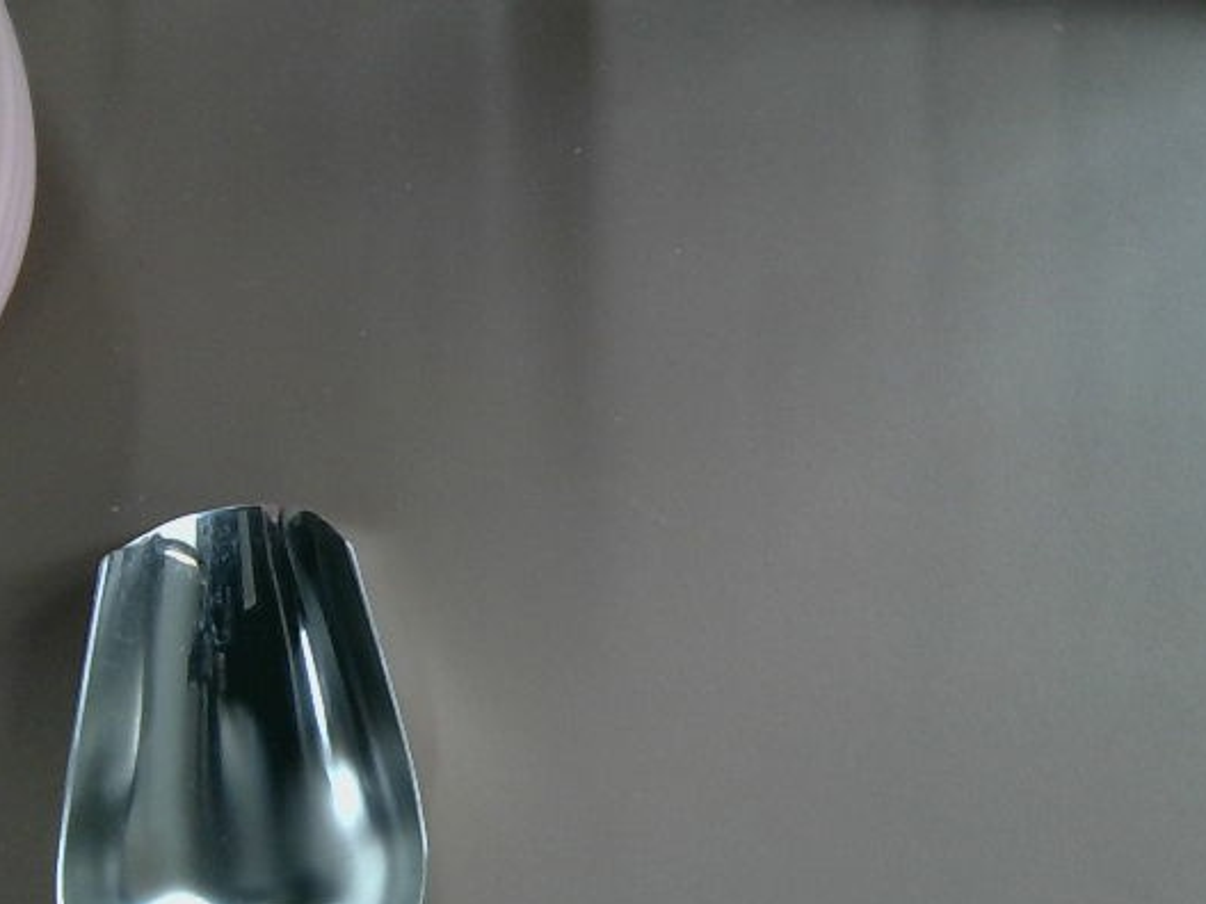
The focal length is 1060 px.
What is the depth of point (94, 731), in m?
0.282
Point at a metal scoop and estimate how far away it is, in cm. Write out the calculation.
Location: (240, 873)
Opposite edges: (67, 780), (421, 819)
Apparent size = √((421 - 67)² + (819 - 780)²) = 356 px
True size ≈ 9.4 cm
Distance = focal length · true size / apparent size = 1060 · 9.4 / 356 = 28.0 cm
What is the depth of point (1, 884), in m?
0.313
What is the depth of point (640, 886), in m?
0.321
